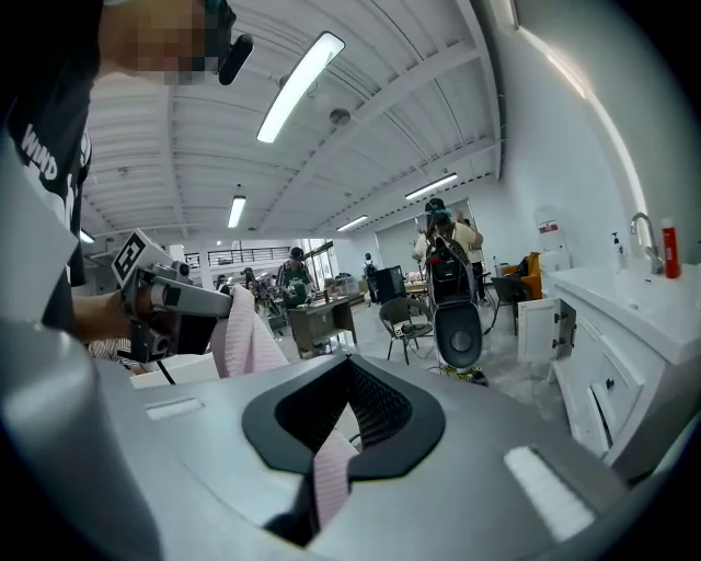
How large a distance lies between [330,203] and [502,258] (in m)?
4.387

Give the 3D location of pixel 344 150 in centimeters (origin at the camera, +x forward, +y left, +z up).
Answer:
(210.2, 13.8, 185.8)

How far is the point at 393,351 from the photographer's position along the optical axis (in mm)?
1901

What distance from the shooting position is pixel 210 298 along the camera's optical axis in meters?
0.132

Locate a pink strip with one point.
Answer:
(328, 473)

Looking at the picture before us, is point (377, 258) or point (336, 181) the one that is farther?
point (377, 258)

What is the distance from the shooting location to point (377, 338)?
243.7cm

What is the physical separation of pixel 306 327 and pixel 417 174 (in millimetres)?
3322

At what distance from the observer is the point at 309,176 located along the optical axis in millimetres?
2252

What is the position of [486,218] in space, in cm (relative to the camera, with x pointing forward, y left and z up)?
(329.1, -326.7, 141.1)

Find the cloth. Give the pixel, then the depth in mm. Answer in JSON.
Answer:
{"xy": [242, 340], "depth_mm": 138}

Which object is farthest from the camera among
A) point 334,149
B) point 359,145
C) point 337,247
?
point 337,247

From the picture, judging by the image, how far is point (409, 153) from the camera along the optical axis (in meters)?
2.339

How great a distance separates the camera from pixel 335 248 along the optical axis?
4567 millimetres

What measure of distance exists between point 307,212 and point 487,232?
4.515 m

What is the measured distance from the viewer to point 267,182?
93.63 inches

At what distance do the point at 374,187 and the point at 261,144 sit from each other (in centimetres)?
244.1

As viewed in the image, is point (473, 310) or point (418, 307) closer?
point (473, 310)

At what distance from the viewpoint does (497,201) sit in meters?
2.999
